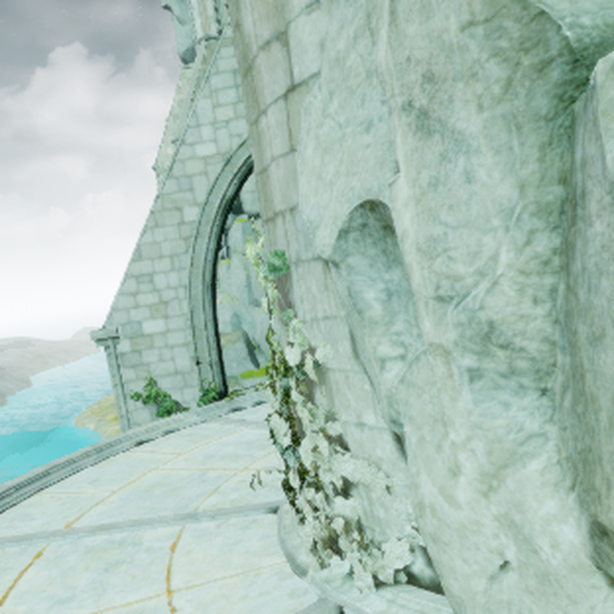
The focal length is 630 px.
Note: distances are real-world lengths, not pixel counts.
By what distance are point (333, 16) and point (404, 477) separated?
2.91 m

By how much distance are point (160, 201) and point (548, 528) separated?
36.2 ft

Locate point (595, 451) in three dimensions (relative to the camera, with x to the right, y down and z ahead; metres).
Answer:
(1.08, 0.55, 2.35)

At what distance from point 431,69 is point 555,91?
554mm

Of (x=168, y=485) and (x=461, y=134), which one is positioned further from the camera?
(x=168, y=485)

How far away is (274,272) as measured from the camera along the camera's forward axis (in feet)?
15.2

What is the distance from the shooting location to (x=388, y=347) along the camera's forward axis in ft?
12.0

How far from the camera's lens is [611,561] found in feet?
8.13

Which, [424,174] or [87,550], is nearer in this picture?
[424,174]

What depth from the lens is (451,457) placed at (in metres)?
3.12

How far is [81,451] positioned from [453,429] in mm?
7746

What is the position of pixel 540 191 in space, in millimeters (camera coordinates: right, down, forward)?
(888, -432, 2444)

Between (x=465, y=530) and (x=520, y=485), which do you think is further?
(x=465, y=530)

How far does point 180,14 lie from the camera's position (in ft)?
139

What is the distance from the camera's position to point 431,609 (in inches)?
153

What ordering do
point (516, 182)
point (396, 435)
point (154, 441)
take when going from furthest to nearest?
point (154, 441)
point (396, 435)
point (516, 182)

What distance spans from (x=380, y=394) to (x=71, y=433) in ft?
126

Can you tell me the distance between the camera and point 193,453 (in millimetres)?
9035

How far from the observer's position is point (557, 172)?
241cm

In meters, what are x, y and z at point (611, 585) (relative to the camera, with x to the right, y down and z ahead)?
(1.30, 1.20, 2.66)

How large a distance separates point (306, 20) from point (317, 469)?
313 cm

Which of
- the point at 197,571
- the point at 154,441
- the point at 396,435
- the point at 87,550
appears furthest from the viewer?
the point at 154,441

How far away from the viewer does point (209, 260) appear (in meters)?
12.7
